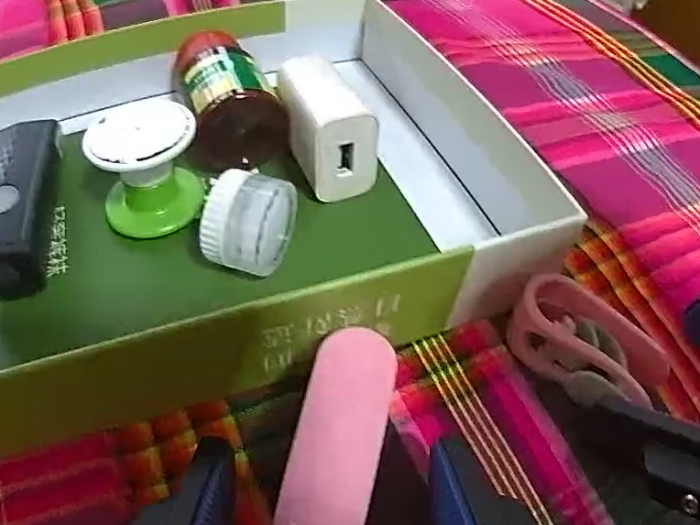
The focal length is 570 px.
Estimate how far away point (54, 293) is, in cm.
15.6
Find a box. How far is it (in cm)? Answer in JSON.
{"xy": [494, 213], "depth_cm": 17.6}
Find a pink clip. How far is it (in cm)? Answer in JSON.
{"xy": [550, 308], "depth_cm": 14.8}
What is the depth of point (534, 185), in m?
0.152
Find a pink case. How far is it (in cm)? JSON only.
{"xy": [326, 494], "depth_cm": 10.9}
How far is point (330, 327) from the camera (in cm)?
13.0
